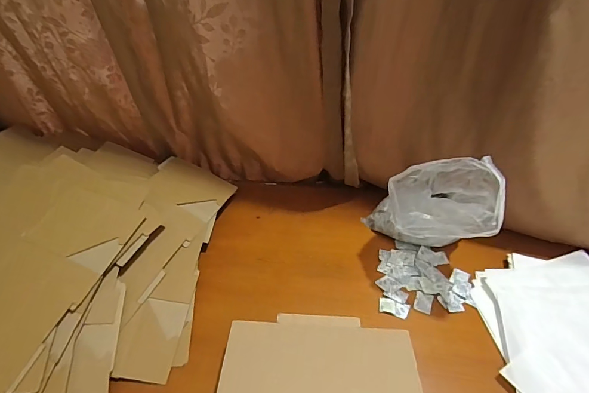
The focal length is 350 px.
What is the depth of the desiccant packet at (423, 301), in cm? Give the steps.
Edges: (426, 293), (421, 312)
Real size ≈ 3.6 cm
Apparent size = √((426 - 421)² + (312 - 293)²) = 20 px
Depth = focal length × real size / apparent size = 350 × 3.6 / 20 = 63.0 cm
